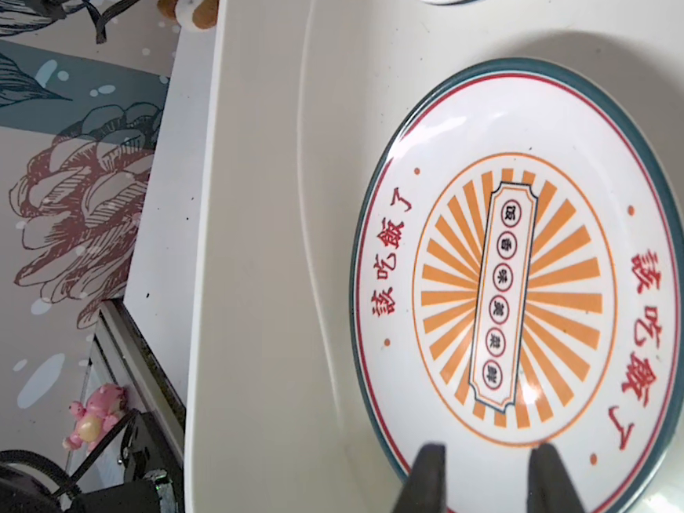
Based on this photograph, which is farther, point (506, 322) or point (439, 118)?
point (439, 118)

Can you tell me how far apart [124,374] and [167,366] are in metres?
0.12

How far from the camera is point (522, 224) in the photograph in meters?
0.21

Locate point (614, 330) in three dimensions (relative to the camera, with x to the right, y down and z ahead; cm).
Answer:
(9.6, 2.6, 17.5)

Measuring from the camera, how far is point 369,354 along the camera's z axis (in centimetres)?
28.6

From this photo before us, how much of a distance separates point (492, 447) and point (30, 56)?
0.63 meters

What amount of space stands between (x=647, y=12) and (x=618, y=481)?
0.507 feet

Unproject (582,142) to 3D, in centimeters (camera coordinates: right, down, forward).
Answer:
(8.9, -3.9, 17.9)

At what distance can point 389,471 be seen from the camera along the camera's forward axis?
30.2 centimetres

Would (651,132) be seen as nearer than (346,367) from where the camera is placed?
Yes

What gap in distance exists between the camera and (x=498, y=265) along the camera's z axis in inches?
8.71

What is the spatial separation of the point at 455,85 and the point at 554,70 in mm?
59

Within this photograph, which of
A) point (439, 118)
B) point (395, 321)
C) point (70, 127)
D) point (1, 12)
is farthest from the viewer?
point (70, 127)

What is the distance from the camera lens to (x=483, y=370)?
0.753ft

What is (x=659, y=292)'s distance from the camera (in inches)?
6.00

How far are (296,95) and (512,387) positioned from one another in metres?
0.18

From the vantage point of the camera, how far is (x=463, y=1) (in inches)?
9.61

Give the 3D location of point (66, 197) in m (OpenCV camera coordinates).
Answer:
(-0.302, -0.072, 0.714)

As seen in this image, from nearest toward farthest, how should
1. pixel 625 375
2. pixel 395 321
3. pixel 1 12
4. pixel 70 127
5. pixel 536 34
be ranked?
pixel 625 375 → pixel 536 34 → pixel 395 321 → pixel 1 12 → pixel 70 127

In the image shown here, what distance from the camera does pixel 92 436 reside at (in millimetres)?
656

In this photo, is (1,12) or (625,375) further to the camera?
(1,12)

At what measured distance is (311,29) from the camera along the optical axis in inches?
11.85

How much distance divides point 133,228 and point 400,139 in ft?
1.85
